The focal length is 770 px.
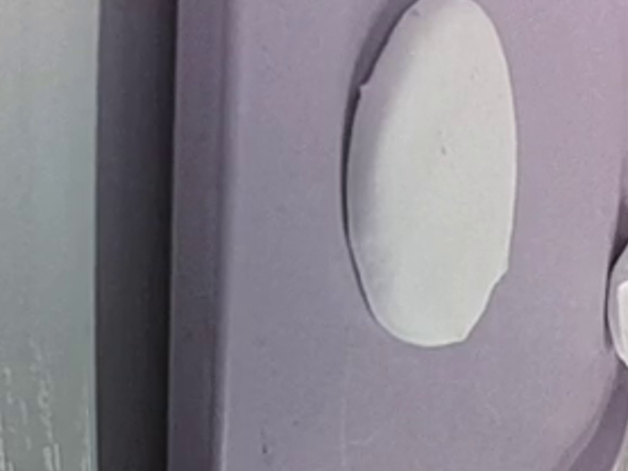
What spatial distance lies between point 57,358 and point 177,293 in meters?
0.015

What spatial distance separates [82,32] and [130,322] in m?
0.031

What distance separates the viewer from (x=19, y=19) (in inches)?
2.60

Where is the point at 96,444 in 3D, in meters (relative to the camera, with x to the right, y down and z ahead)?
(-0.023, 0.023, 0.079)

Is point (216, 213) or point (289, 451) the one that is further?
point (289, 451)

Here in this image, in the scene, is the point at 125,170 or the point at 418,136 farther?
the point at 418,136

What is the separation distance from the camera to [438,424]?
15.1 cm

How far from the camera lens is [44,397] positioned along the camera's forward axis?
72 millimetres

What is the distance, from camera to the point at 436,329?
0.133 meters

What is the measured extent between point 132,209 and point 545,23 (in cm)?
14.4

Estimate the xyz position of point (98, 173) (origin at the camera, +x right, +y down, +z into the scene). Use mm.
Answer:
(-22, -6, 76)

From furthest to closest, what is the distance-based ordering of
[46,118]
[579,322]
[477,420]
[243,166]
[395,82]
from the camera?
[579,322] → [477,420] → [395,82] → [243,166] → [46,118]

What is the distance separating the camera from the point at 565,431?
9.67 inches

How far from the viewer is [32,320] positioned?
71 millimetres

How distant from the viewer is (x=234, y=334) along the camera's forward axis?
0.094 m

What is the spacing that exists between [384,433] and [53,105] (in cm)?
8.5

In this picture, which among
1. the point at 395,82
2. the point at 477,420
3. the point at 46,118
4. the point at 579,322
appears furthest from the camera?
the point at 579,322

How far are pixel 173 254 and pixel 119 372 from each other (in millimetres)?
15

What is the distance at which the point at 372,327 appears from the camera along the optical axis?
0.403ft

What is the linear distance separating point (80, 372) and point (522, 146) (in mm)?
132

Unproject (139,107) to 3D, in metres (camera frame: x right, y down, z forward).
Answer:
(-0.018, -0.014, 0.080)

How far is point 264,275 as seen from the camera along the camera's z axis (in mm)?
98

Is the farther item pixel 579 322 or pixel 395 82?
pixel 579 322
